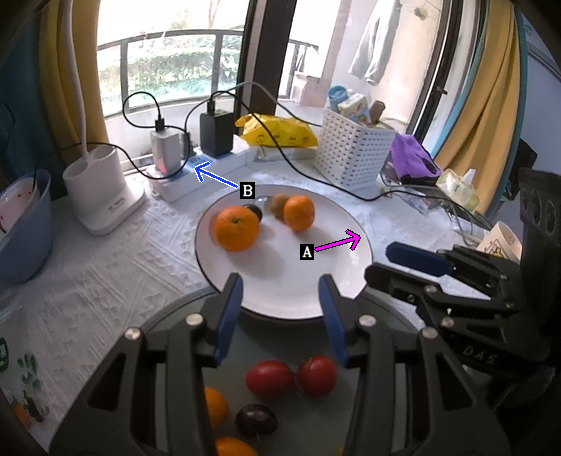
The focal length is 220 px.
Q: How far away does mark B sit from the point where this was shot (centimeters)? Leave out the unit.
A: 27.8
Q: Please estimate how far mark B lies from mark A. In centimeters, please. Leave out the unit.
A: 22.9
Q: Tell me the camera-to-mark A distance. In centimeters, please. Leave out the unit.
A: 22.8
